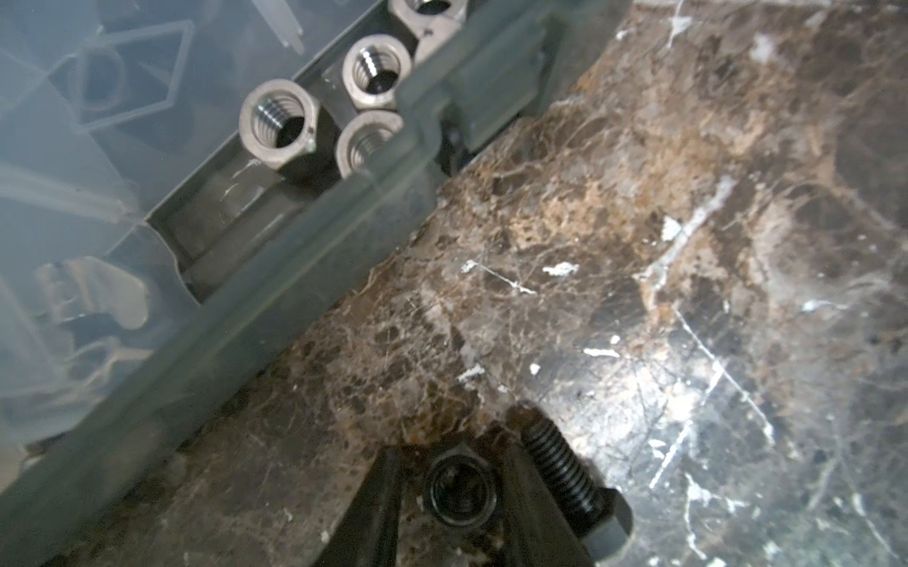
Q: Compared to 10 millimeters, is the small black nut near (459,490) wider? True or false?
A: True
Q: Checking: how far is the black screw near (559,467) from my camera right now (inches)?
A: 3.4 inches
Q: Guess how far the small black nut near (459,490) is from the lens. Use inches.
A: 3.8 inches
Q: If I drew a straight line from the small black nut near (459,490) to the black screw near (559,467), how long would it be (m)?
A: 0.032 meters
